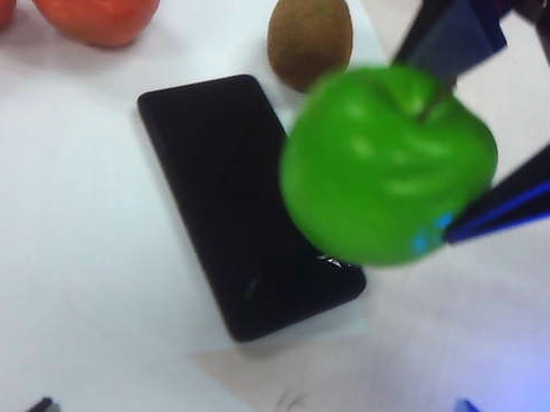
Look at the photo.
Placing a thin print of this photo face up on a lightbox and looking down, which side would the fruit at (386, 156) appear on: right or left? right
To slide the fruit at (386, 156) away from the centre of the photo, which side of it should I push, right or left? left
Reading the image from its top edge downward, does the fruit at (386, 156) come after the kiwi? yes
